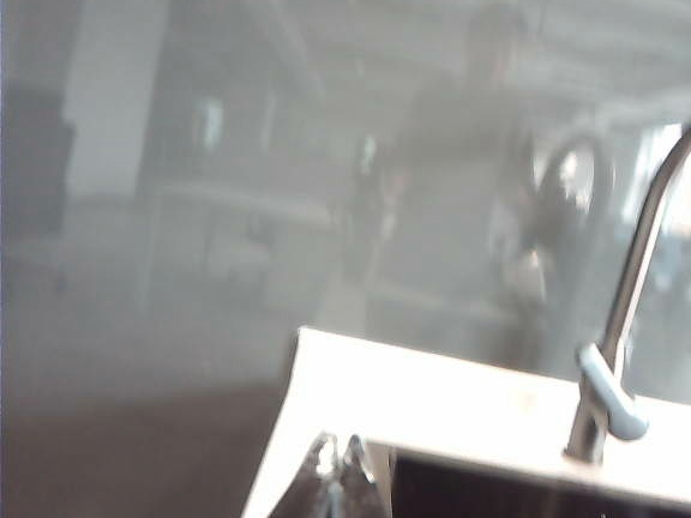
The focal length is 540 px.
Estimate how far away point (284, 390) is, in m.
0.654
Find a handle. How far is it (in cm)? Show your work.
Pixel: (628, 425)
Endpoints: (577, 352), (637, 438)
Size in pixels = √((637 − 577)² + (438 − 352)²) = 105 px
Physical size ≈ 9.9 cm
Depth = focal length × physical size ÷ size in pixels = 540 × 9.9 ÷ 105 = 50.9 cm
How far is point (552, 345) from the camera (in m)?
0.675
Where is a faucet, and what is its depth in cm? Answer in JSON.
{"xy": [606, 410], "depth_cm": 53.9}
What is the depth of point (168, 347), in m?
0.643
